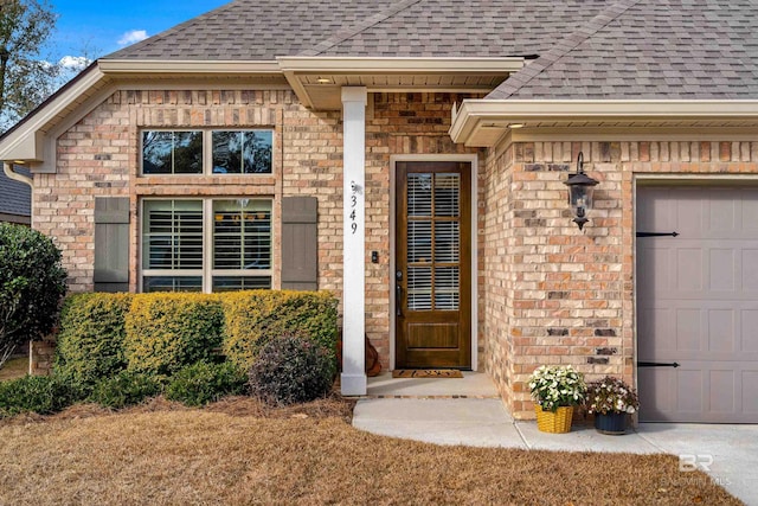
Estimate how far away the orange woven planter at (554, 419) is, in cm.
465.0
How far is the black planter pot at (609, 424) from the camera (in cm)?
460.9
